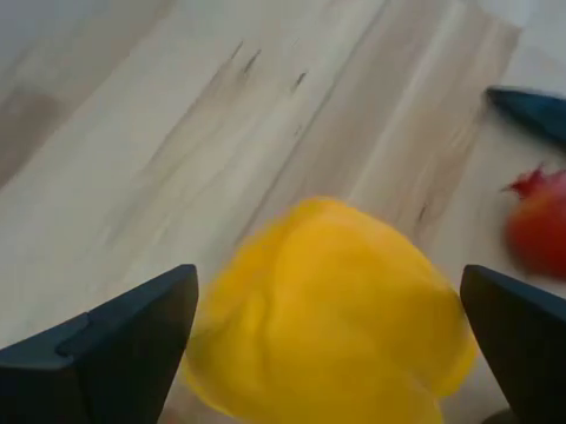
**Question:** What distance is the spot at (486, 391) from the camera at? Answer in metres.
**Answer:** I'd say 0.149 m.

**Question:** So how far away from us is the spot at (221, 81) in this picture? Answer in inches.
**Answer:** Roughly 7.6 in from the viewpoint.

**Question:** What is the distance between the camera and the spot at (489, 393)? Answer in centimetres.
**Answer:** Its depth is about 14.8 cm.

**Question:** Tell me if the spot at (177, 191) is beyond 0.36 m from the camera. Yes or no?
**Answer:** no

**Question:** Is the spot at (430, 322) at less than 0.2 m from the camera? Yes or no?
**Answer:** yes

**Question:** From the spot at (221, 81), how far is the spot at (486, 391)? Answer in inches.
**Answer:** Roughly 7.2 in.

